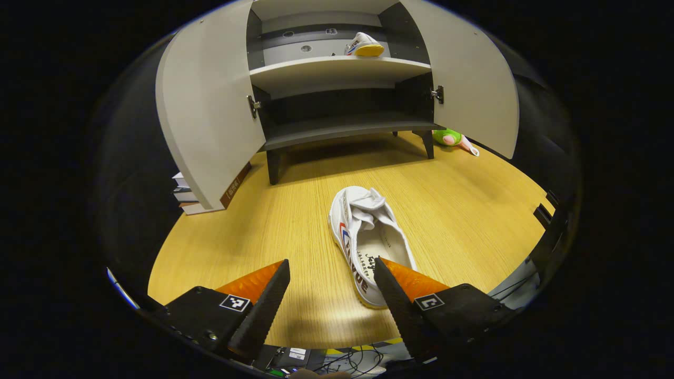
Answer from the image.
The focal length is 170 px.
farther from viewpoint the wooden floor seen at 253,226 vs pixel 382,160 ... pixel 382,160
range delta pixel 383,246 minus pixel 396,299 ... 139 millimeters
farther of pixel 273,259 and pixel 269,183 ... pixel 269,183
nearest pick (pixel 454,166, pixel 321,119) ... pixel 454,166
